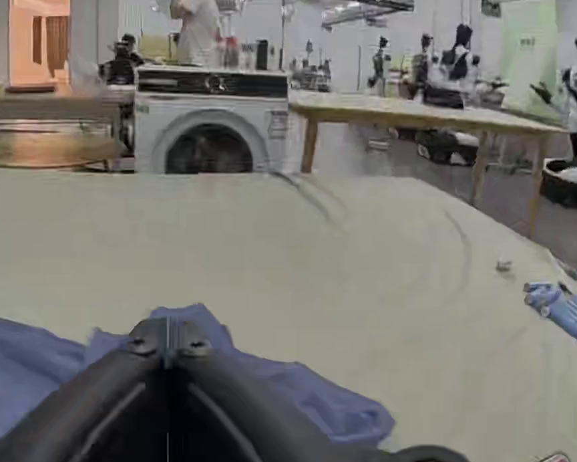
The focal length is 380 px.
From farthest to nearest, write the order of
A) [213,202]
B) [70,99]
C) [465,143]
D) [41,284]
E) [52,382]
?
1. [465,143]
2. [70,99]
3. [213,202]
4. [41,284]
5. [52,382]

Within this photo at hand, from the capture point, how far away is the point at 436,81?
4.706 metres

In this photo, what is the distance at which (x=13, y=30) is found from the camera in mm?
4488

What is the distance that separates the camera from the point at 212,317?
0.434m

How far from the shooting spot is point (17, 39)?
463.8 cm

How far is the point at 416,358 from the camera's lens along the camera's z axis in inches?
17.38

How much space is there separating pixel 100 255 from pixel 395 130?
17.649ft

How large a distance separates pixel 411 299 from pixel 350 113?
3.430 ft

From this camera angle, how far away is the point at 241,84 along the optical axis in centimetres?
131.7

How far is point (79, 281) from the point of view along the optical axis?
1.525 feet

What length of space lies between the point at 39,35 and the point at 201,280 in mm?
6830

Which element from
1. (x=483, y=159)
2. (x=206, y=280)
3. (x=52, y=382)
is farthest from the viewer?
(x=483, y=159)

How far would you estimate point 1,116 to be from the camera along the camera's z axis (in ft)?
3.926

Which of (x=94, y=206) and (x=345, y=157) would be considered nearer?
(x=94, y=206)

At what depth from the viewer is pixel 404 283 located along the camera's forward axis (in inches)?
23.59

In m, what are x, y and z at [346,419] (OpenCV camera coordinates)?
(0.064, 0.176, 0.339)

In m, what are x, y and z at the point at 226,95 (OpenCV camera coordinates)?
(-0.213, -0.492, 1.311)

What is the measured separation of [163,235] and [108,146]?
132.7cm

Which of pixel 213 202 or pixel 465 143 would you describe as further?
pixel 465 143

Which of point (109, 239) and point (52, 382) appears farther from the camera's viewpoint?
point (109, 239)

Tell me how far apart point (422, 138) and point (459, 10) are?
3176 millimetres

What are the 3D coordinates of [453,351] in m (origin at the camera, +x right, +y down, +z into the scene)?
(0.215, 0.155, 0.458)

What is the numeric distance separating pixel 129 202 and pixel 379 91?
6.305m
